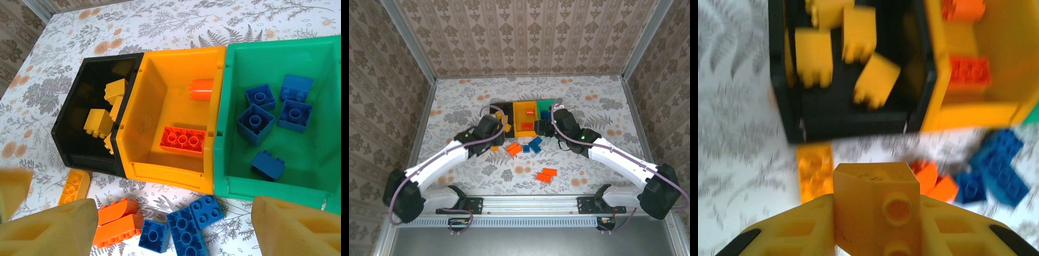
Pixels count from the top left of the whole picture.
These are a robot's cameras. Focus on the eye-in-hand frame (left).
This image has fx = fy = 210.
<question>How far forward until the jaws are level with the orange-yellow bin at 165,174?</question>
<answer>140 mm.</answer>
